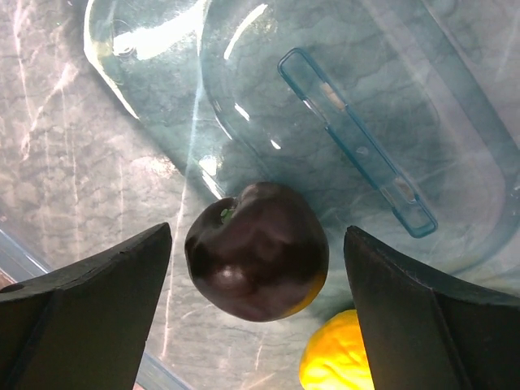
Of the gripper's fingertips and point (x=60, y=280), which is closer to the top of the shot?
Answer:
The gripper's fingertips are nearer the top of the shot than point (x=60, y=280).
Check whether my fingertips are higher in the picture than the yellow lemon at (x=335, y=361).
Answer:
Yes.
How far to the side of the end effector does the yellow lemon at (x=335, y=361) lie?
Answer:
Close to 4.1 cm to the right.
